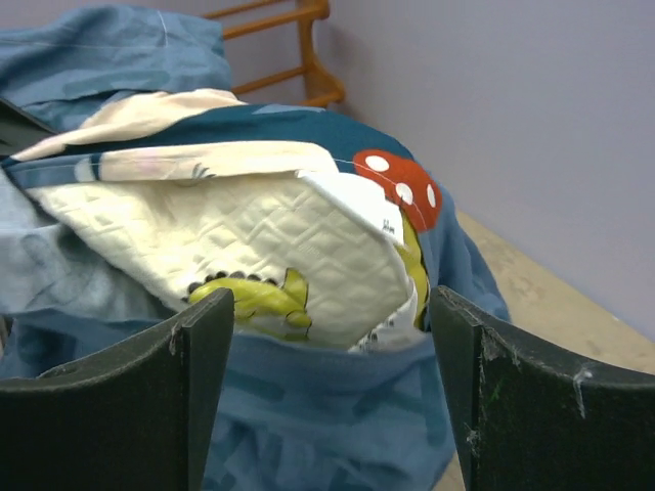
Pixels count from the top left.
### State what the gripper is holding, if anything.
Nothing clearly held

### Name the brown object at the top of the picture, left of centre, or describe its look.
Wooden rails joined to a post

### What's the distance between the gripper's fingertips and the spot @ (358, 198)? Give it in cm. Number only.
3.9

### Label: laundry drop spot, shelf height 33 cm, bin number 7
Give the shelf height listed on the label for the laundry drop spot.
The shelf height on the label is 33 cm.

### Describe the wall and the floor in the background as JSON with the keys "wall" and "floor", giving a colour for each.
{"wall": "grey", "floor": "tan"}

### The spot @ (277, 230) sideways from the fingers: how far? Give it in cm. Number only. Positive means left.
+2.2

### depth of the spot @ (277, 230)
Give it in cm. Number only.
16.9

